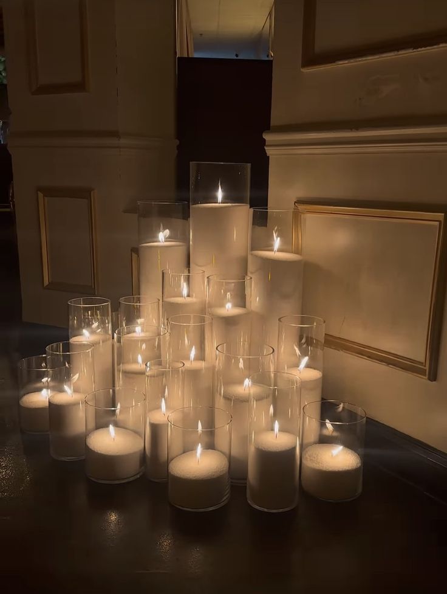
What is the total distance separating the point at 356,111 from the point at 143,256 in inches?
23.9

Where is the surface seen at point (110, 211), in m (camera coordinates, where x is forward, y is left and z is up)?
(1.81, 0.37, 0.28)

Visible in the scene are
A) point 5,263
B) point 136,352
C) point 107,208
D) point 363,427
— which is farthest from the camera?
point 5,263

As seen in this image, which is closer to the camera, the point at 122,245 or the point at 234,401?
the point at 234,401

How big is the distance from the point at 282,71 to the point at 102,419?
91cm

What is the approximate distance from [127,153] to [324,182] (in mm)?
753

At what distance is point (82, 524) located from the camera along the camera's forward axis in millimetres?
921

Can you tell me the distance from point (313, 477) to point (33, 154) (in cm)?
144

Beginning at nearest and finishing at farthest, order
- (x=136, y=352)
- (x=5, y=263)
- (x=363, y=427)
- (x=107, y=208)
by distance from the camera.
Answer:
1. (x=363, y=427)
2. (x=136, y=352)
3. (x=107, y=208)
4. (x=5, y=263)

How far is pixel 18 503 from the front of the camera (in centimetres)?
98

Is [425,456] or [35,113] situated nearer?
[425,456]

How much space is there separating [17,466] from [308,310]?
0.73 meters

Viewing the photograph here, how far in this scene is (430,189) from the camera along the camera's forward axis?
3.50 ft

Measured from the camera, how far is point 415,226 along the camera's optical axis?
1100mm

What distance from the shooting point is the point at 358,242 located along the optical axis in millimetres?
1219

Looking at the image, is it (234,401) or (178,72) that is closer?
(234,401)

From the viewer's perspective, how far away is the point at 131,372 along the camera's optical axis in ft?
3.81

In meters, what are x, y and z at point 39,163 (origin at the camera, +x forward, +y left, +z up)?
(1.88, 0.62, 0.45)

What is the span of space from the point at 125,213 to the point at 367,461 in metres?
1.08

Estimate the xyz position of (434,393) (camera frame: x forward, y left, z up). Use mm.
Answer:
(1102, -419, -190)

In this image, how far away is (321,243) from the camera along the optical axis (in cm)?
130

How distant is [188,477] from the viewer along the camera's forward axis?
94 cm

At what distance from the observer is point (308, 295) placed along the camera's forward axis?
1350 mm
